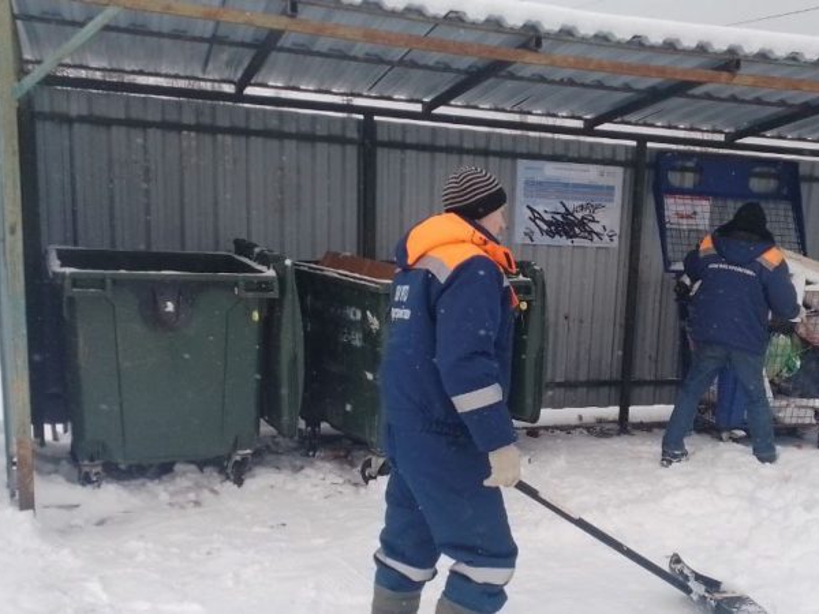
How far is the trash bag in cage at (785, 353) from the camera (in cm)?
522.7
